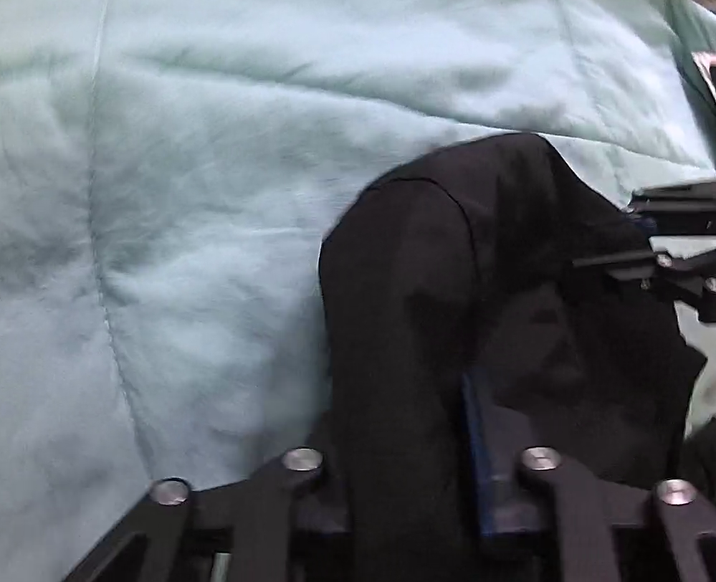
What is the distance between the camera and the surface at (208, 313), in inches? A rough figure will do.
5 in.
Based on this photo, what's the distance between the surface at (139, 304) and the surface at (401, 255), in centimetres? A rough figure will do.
8 cm.
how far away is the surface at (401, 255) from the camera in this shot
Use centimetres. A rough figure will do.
12 cm.
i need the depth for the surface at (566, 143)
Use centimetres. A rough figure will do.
28 cm.
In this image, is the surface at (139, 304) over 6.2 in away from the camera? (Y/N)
N.
